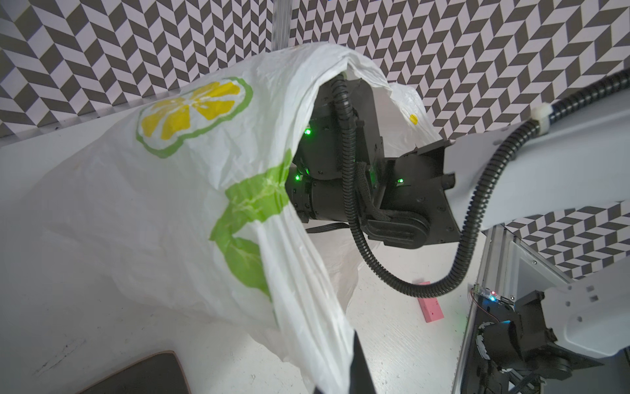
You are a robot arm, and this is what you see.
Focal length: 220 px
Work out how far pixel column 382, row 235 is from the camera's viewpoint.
~18.0 cm
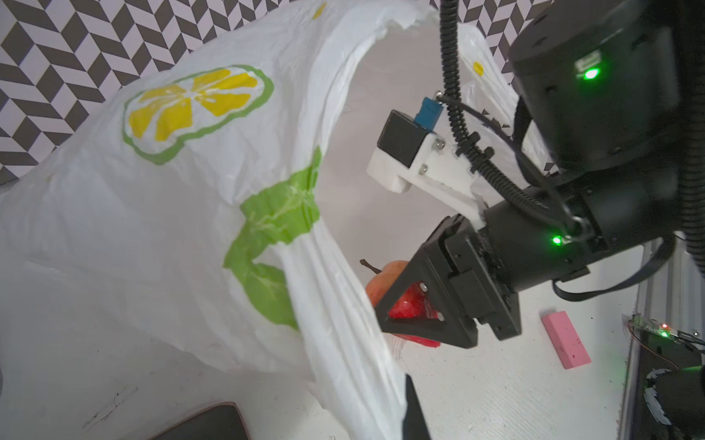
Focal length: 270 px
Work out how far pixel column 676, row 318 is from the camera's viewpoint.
~32.1 cm
